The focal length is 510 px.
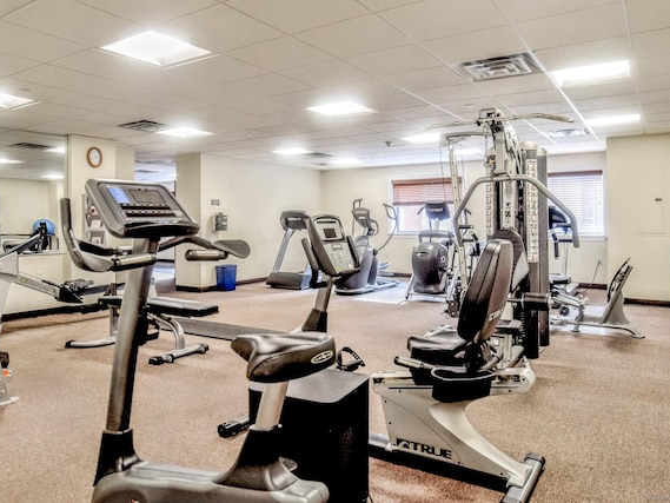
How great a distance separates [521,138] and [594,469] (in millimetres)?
5898

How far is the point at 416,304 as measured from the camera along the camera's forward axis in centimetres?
723

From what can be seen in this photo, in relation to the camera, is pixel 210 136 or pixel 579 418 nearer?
pixel 579 418

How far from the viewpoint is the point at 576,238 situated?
341 cm

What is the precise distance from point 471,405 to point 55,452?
7.72 ft

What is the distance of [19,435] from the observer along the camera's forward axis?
2804 mm

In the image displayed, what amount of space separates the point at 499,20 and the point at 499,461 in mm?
2562

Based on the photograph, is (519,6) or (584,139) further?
(584,139)

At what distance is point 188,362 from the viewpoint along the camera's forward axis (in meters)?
4.25

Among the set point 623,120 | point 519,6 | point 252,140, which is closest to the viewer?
point 519,6

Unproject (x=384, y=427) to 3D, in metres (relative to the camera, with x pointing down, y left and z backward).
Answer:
(1.00, -0.28, -2.92)

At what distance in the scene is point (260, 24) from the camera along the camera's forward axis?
10.6 ft

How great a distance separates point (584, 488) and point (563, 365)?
2.11 meters

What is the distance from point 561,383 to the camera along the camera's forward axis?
371 cm

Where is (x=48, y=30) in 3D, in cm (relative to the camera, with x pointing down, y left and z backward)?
(-142, 183, -324)

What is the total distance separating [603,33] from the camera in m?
3.43

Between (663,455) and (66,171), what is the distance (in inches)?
281

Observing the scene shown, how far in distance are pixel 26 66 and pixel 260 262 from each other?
249 inches

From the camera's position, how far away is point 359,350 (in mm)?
4639

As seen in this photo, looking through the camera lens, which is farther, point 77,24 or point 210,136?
point 210,136

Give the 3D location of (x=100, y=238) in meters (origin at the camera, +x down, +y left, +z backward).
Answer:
(-0.19, 3.36, -7.26)

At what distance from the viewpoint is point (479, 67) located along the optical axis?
4.13 meters

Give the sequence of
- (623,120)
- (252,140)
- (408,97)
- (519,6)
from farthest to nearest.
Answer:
(252,140) > (623,120) > (408,97) > (519,6)
